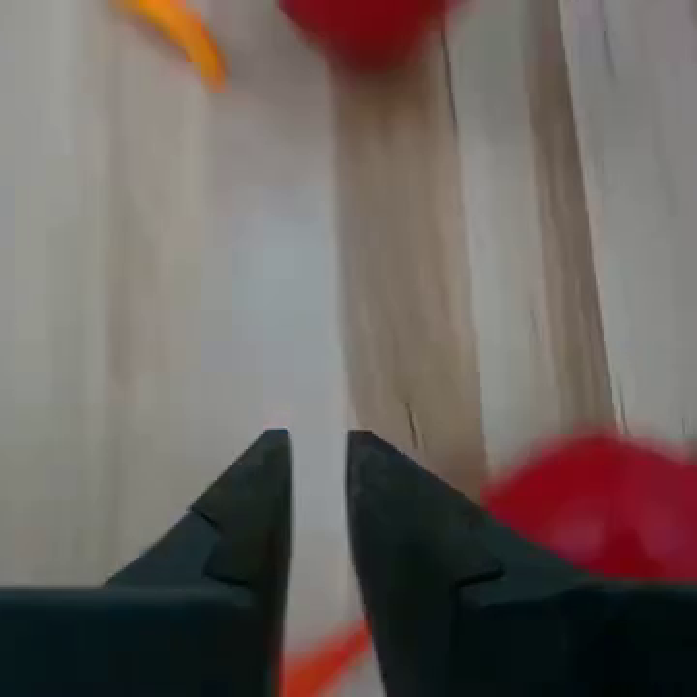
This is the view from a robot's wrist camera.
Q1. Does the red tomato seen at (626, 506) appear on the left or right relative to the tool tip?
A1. Right

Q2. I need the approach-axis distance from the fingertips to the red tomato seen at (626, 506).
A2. 1.6 centimeters

